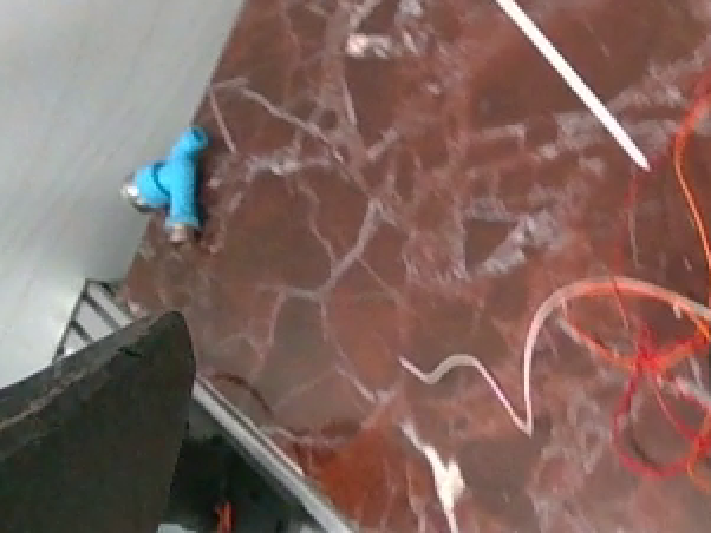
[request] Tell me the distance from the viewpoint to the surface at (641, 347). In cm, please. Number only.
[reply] 46.4
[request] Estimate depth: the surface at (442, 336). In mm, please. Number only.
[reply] 568
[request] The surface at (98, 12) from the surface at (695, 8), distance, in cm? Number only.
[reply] 54.5
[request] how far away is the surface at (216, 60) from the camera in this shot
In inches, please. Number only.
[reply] 33.9
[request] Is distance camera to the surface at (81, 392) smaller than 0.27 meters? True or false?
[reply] True.
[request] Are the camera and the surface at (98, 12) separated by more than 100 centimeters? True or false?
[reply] False.
